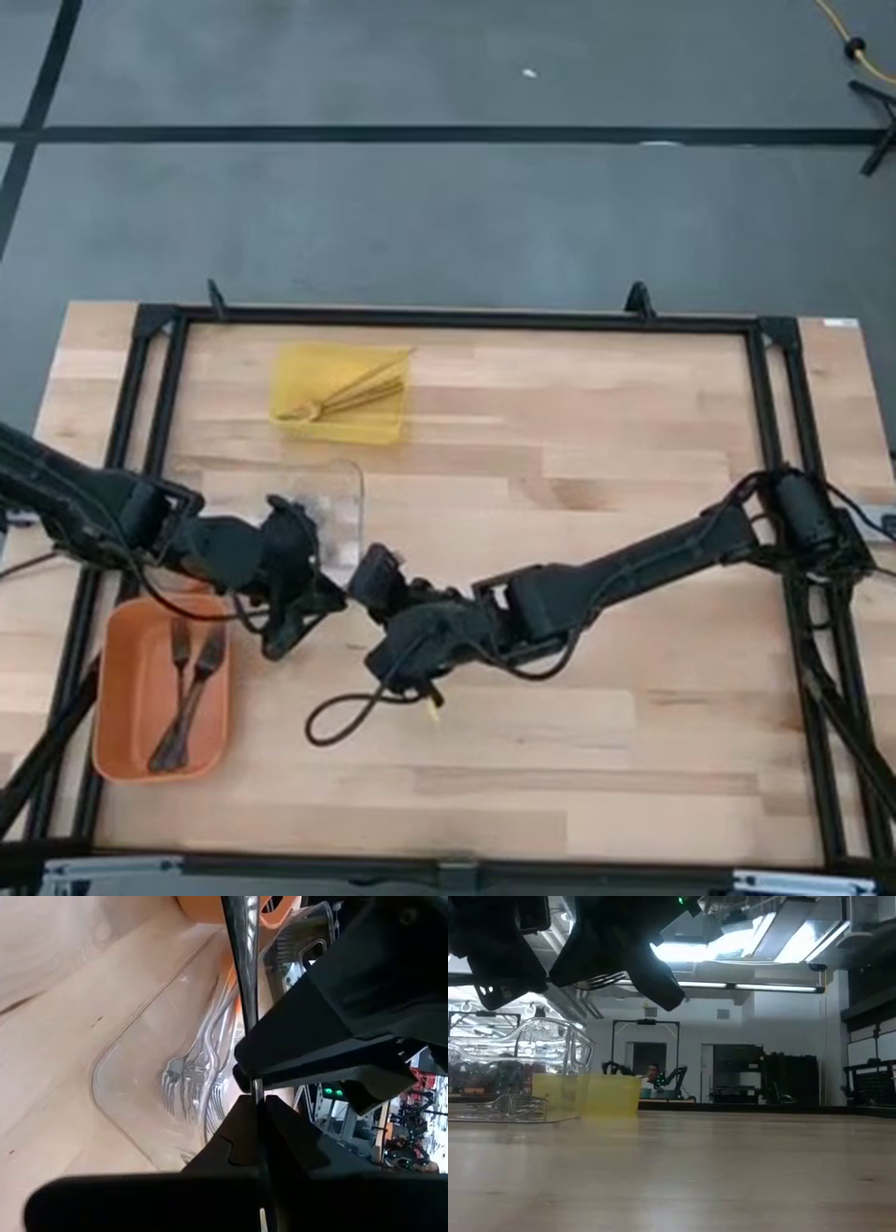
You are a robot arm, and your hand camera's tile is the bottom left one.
> Looking at this photo, what's the depth of the point at 447,1107?
A: 344.7 cm
B: 489.0 cm
A
> The point at 95,934 vs the point at 20,1023, which is nearer the lens?
A: the point at 95,934
B: the point at 20,1023
B
> Checking: how far is the point at 83,960 from my camera right now?
A: 4.1 cm
B: 8.9 cm
C: 42.1 cm
D: 19.4 cm
D
> Let me know the depth of the point at 447,1128.
A: 335.7 cm
B: 1374.2 cm
C: 165.9 cm
D: 679.2 cm
A
> From the camera, how far is the point at 124,1101?
A: 23.6 cm
B: 153.0 cm
C: 82.0 cm
D: 44.0 cm
A
> For this image, is the point at 73,984 less than 15 cm away from the camera?
A: No
B: Yes
A
